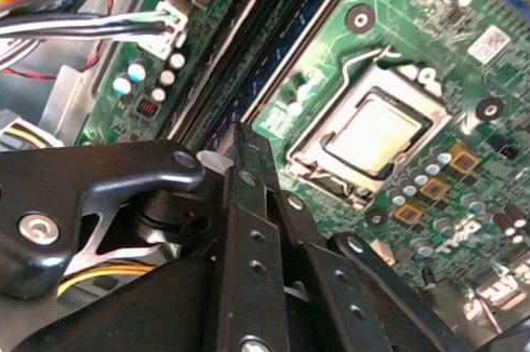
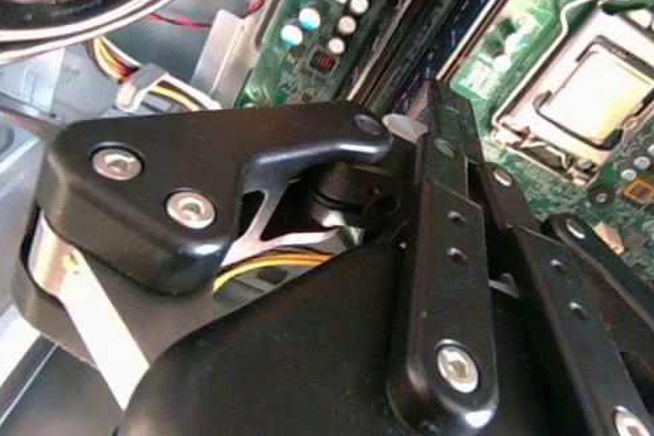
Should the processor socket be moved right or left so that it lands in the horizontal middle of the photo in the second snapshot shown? Left
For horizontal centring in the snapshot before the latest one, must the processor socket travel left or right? Left
